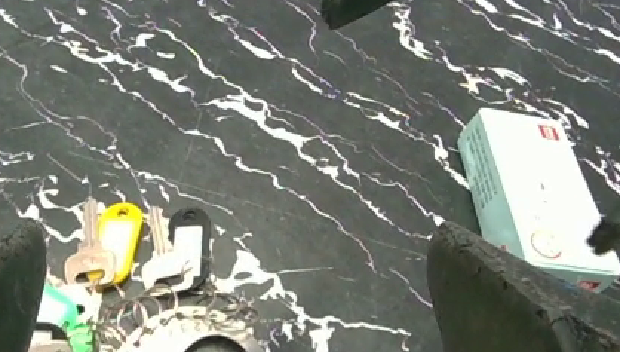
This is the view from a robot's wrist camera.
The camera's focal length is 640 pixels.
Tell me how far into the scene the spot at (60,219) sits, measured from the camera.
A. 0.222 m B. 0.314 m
B
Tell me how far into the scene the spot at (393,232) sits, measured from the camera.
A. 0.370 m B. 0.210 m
A
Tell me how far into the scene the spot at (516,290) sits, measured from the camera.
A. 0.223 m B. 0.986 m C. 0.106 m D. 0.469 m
C
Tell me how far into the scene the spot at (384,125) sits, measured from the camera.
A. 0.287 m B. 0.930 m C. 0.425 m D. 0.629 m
C
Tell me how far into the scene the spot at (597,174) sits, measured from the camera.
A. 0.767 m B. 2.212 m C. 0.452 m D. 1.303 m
C
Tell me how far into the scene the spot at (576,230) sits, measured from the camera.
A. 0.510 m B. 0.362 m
B
